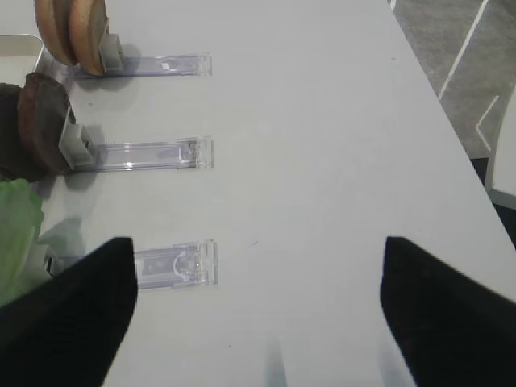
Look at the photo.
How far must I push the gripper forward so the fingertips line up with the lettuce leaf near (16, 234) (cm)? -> 14.5 centimetres
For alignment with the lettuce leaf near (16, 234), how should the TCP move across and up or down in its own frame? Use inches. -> left 6.8 inches and down 2.8 inches
